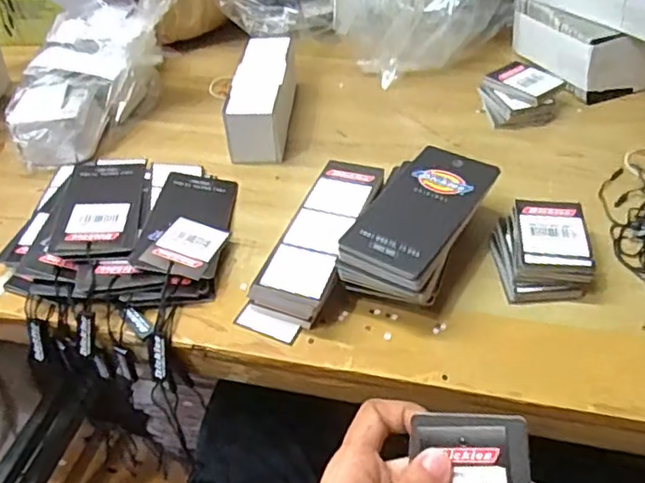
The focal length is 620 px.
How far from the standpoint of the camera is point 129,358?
35.3 cm

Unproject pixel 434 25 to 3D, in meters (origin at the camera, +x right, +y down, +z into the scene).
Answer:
(0.095, -0.183, 0.521)

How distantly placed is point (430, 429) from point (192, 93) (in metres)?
0.375

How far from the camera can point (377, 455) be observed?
27.7cm

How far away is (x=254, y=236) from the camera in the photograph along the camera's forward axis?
0.400 meters

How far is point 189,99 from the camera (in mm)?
528

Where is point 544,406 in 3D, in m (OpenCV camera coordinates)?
(0.106, 0.079, 0.300)

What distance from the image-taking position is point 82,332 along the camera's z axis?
0.345 meters

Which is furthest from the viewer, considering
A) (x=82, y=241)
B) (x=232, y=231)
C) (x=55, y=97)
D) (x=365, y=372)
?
(x=55, y=97)

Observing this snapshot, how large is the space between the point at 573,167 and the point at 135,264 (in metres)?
0.303

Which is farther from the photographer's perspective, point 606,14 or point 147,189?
point 606,14

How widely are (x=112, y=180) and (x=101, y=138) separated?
80 mm

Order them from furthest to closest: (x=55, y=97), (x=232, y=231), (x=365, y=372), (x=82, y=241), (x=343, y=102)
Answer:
1. (x=343, y=102)
2. (x=55, y=97)
3. (x=232, y=231)
4. (x=82, y=241)
5. (x=365, y=372)

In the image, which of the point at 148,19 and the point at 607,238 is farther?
the point at 148,19

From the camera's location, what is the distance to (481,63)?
0.548m

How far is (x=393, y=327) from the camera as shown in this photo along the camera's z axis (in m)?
0.340

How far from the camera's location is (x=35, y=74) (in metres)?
0.475

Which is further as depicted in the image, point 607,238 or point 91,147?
point 91,147

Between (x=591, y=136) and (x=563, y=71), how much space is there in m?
0.065

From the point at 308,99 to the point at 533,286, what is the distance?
26.3 centimetres

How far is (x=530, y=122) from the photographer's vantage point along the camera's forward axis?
47.7 cm

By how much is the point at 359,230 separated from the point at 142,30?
0.864ft

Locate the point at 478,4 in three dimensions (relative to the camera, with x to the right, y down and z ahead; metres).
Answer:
(0.135, -0.205, 0.532)
